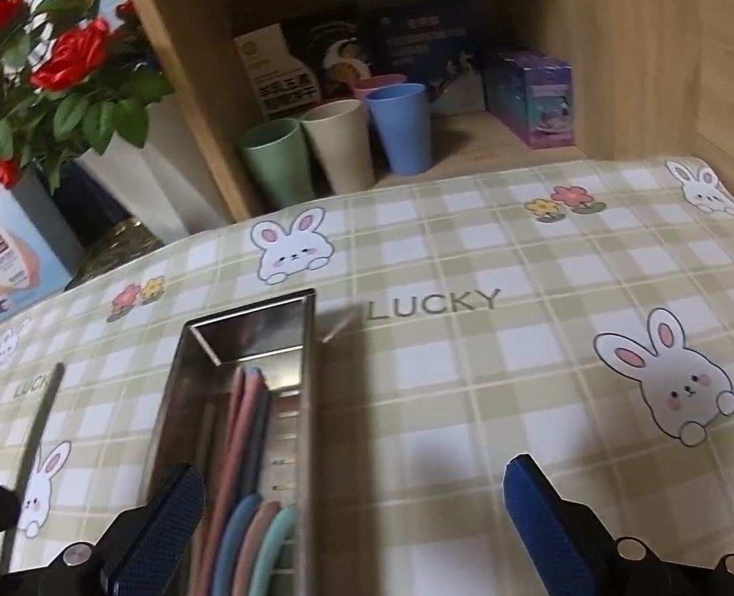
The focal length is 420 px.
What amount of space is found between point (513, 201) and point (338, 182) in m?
0.205

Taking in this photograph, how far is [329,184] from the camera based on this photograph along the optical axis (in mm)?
482

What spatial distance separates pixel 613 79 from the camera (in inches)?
13.29

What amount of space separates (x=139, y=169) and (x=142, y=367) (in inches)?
8.54

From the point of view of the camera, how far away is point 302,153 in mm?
435

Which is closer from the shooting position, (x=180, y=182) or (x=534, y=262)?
(x=534, y=262)

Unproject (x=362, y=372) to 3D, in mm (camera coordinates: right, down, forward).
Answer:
(-2, 45, 253)

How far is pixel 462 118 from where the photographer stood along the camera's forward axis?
0.614 meters

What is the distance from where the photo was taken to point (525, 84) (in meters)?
0.433

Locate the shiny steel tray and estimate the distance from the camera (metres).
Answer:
[304, 517], 0.151 metres

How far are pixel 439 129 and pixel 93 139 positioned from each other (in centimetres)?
46.4

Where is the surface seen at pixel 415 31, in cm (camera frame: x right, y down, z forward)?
(7.5, -40.7, 53.8)

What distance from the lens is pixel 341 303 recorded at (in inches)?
12.04

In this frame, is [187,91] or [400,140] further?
[400,140]

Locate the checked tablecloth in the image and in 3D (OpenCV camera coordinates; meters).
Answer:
[491, 424], at (0.066, 0.065, 0.206)

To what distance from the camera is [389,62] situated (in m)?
0.564

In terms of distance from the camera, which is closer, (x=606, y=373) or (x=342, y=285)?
(x=606, y=373)

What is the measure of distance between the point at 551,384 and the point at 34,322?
61.5cm

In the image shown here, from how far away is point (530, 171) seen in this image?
0.401 metres
